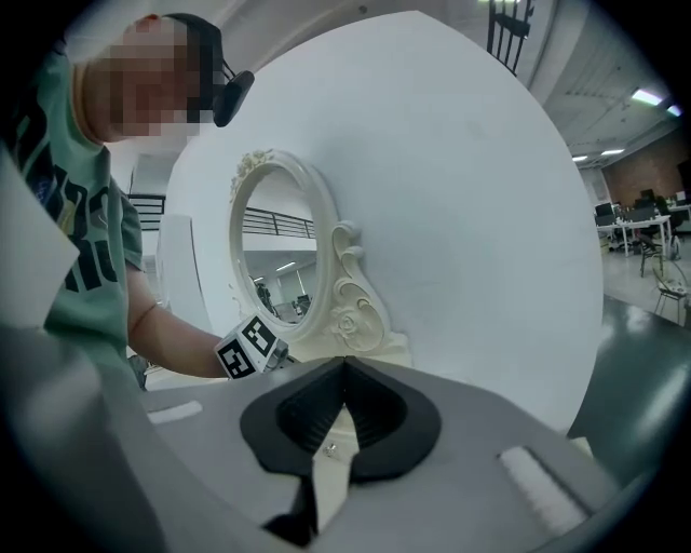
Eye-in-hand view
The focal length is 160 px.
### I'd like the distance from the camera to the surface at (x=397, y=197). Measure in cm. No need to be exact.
Estimated at 31 centimeters.

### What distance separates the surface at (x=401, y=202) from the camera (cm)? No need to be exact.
The surface at (x=401, y=202) sits about 31 centimeters away.

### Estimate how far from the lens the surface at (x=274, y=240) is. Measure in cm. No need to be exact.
54 centimeters.

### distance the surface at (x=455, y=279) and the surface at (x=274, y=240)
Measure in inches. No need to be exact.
About 22 inches apart.

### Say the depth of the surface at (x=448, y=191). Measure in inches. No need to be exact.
It's roughly 11 inches from the lens.

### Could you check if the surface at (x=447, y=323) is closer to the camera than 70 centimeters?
Yes.

